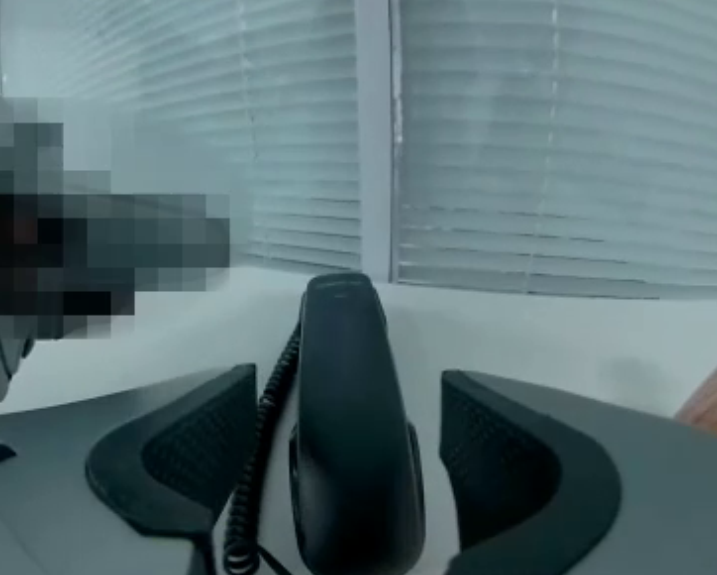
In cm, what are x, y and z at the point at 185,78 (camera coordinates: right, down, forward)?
(-23.4, -26.9, 29.8)

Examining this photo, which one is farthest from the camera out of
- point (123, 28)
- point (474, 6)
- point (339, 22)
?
point (123, 28)

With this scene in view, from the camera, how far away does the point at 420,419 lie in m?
0.216

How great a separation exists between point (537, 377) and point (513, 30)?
0.994ft

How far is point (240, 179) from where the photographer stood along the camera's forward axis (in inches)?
14.20

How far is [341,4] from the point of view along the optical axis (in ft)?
0.707

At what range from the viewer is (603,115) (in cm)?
21.0

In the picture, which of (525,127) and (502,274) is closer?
(525,127)

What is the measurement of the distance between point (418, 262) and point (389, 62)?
21.7 cm

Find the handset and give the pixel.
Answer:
(353, 425)

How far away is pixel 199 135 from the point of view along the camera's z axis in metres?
0.340

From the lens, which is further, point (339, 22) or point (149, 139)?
point (149, 139)

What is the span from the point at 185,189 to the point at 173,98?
0.447ft

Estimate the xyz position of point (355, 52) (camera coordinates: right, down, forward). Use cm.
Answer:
(-0.1, -23.3, 24.1)

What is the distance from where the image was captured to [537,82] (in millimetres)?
213

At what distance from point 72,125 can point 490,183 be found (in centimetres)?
74.0

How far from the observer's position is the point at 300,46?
25.0cm

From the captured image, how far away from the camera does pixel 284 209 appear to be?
367 millimetres
